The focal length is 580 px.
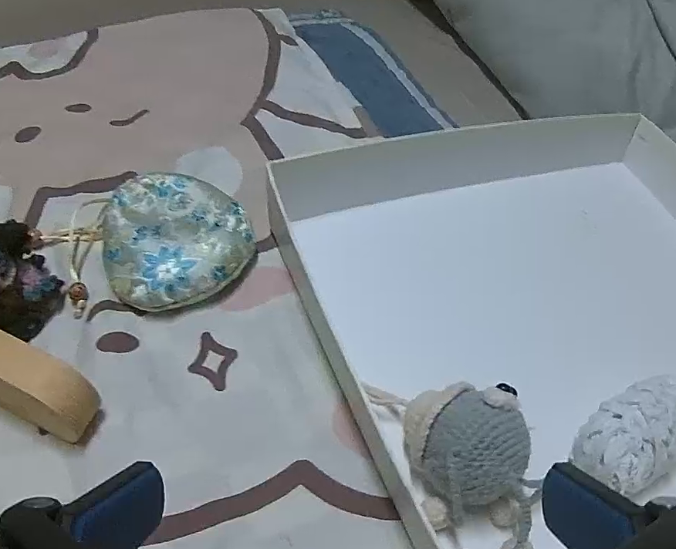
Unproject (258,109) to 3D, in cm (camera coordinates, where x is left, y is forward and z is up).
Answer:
(6.2, 43.5, 12.9)

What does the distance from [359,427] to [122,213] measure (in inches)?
7.36

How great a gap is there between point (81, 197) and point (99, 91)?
0.141 meters

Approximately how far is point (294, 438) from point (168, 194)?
16.7 cm

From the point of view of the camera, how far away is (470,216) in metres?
0.379

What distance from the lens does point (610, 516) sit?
0.324 ft

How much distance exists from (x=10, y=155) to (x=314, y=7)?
0.413m

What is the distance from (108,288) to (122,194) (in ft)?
0.190

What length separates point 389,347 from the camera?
305 millimetres

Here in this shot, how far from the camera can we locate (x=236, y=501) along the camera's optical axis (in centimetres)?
24.5

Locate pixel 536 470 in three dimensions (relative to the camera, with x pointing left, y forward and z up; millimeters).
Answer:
(-98, 259, -95)

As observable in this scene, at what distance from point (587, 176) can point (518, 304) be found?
0.537 ft

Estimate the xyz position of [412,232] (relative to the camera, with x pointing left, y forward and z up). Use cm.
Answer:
(-4.7, 36.5, 2.7)

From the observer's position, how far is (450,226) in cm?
37.2

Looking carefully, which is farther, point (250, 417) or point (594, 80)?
point (594, 80)

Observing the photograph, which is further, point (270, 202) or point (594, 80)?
point (594, 80)

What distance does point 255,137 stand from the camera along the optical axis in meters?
0.416

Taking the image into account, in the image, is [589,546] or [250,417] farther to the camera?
[250,417]

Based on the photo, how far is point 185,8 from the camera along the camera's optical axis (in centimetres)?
61.6

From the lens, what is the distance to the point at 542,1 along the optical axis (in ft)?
1.640

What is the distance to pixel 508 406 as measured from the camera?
231mm

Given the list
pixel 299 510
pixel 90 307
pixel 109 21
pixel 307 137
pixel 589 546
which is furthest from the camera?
pixel 109 21

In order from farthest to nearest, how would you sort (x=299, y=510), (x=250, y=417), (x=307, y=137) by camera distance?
(x=307, y=137), (x=250, y=417), (x=299, y=510)
